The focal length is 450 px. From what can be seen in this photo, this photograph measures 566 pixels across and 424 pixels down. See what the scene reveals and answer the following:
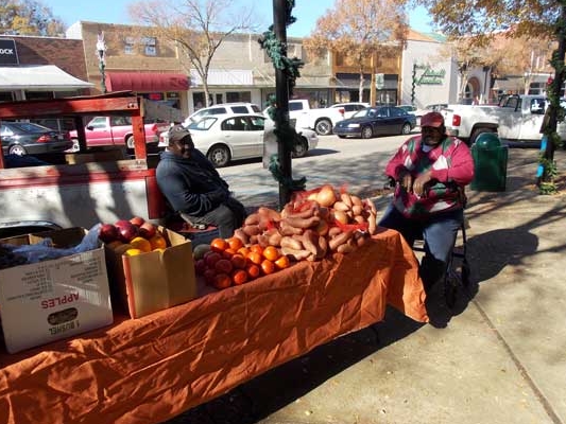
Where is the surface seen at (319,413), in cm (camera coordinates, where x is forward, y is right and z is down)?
(281, 23, 127)

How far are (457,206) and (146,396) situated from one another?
114 inches

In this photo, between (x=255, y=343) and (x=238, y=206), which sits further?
(x=238, y=206)

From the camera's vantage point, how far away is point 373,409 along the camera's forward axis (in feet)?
9.31

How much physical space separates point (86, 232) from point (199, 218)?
1791 mm

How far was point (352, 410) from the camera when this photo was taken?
2831 millimetres

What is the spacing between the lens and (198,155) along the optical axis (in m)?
4.75

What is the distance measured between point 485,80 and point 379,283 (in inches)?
2305

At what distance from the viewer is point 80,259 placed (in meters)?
1.98

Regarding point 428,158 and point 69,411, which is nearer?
point 69,411

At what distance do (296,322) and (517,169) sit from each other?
1027cm

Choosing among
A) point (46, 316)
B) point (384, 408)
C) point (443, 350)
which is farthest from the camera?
point (443, 350)

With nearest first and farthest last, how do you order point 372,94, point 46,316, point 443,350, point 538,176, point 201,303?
point 46,316, point 201,303, point 443,350, point 538,176, point 372,94

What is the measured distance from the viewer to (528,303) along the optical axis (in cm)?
416

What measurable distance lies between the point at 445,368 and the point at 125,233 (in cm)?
239

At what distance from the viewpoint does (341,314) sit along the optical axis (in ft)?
10.2

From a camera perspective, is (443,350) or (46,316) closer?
(46,316)

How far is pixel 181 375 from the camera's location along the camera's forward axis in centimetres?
233

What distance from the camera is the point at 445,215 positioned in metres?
3.92

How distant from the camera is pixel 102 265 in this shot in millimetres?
2050

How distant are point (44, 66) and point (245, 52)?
46.0ft

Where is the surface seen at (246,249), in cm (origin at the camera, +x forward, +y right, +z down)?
(289, -23, 24)

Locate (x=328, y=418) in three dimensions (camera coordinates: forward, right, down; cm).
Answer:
(277, 28, 127)
